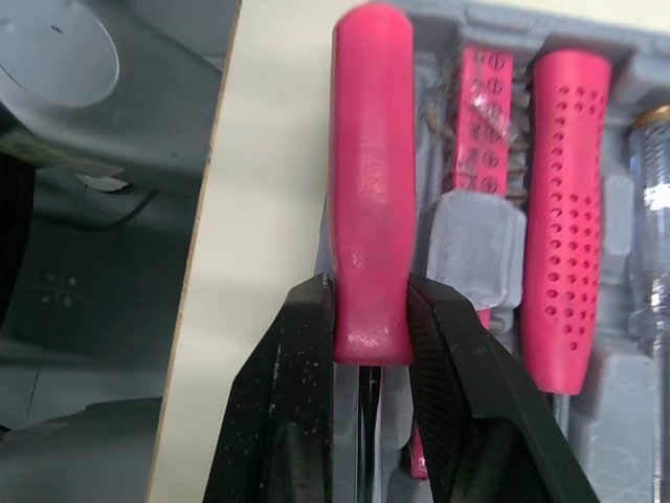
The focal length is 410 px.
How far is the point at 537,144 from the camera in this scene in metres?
0.123

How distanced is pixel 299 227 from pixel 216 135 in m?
0.043

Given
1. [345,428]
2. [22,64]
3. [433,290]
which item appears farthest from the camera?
[22,64]

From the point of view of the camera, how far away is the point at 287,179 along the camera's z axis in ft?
0.448

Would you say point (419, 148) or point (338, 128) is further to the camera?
point (419, 148)

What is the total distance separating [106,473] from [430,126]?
252mm

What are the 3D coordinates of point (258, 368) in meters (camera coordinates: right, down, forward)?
(-0.013, 0.018, 0.067)

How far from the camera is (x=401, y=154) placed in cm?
9.4

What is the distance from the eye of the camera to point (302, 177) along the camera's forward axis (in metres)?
0.137

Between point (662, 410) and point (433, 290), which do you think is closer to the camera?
point (433, 290)

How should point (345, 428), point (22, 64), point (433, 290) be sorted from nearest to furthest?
point (433, 290)
point (345, 428)
point (22, 64)

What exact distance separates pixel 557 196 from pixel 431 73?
0.183 ft

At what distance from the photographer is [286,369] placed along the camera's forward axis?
63 mm

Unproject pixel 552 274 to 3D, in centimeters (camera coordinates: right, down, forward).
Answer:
(6.3, 0.5, 11.7)

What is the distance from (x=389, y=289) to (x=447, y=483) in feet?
0.125

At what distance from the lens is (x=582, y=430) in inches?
4.55

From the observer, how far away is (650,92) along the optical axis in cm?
12.4

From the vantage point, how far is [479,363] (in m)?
0.064

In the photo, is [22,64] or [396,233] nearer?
[396,233]

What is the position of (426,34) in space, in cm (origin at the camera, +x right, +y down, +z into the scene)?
(2.8, -6.9, 12.4)

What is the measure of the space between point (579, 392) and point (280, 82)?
0.137 m

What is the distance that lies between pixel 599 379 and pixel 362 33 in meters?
0.116

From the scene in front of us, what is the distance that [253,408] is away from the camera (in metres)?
0.060
